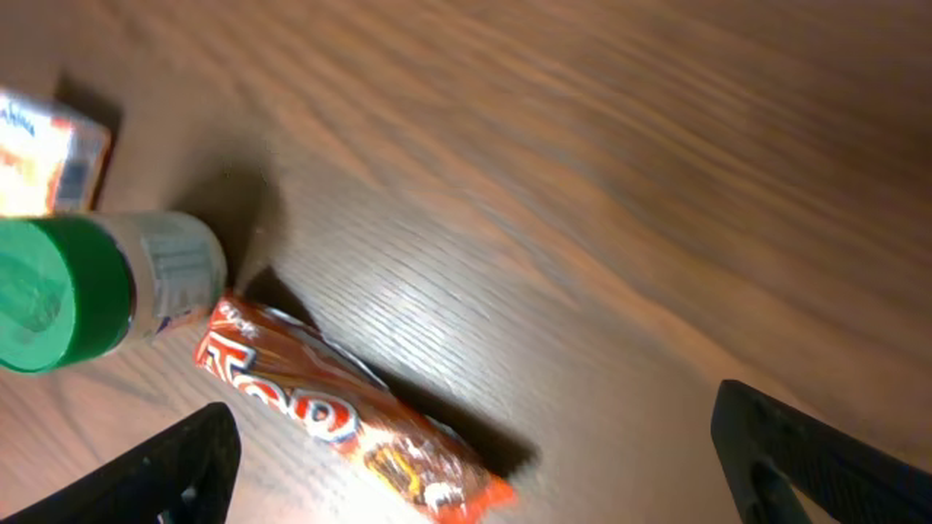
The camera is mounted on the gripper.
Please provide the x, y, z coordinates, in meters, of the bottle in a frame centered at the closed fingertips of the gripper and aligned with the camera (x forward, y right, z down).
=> [0.103, -0.147, -0.028]
